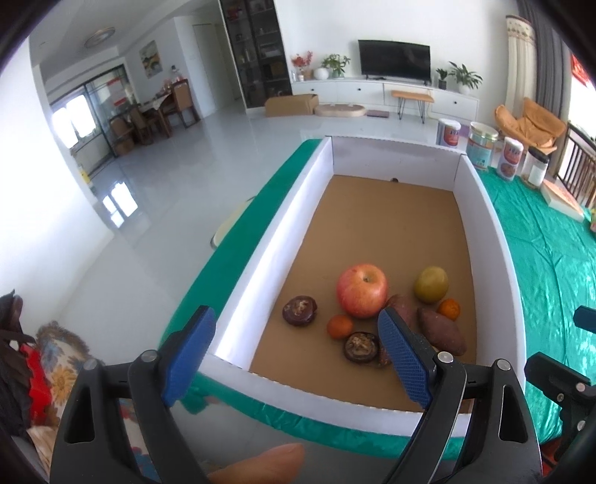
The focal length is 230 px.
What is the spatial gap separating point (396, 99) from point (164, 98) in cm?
348.5

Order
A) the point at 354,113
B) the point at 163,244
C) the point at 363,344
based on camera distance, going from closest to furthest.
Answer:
the point at 363,344 → the point at 163,244 → the point at 354,113

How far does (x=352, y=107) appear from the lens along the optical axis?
2.300m

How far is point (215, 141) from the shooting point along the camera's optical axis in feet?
7.931

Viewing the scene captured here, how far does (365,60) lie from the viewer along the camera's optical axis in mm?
1978

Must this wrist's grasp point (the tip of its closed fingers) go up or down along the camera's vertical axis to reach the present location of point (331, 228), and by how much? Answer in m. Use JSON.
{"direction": "up", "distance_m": 0.066}

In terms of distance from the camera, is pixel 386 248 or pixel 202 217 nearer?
pixel 386 248

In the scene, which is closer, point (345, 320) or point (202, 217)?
point (345, 320)

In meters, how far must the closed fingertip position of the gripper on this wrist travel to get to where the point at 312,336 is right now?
0.156

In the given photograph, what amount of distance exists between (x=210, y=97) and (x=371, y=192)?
432.3 cm

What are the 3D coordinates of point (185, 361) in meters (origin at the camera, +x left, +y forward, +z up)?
(0.041, 0.072, -0.043)

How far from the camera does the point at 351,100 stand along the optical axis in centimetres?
235.0

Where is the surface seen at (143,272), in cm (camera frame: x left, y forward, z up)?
(95.3, 120.9, -16.7)

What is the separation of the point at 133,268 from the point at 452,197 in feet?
5.448

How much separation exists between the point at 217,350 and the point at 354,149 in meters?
0.437

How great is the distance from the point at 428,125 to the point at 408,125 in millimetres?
289

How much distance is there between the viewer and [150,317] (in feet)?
3.255

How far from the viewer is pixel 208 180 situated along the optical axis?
5.854ft

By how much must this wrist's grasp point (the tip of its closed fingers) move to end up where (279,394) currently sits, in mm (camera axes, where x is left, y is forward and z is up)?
(11, 11, -73)

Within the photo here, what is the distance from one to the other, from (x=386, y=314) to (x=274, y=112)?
3.018 m

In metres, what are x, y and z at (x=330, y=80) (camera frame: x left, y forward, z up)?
(-0.432, 2.242, 2.026)

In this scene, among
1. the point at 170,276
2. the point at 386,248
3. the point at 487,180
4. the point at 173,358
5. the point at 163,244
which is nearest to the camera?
the point at 173,358

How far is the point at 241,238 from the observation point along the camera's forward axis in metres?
0.414

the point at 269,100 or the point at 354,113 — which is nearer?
the point at 354,113

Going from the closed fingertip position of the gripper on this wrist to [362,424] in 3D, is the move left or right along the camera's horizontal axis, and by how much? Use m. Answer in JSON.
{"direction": "right", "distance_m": 0.045}

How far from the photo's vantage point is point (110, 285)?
46.36 inches

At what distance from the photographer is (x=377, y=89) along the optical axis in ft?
6.925
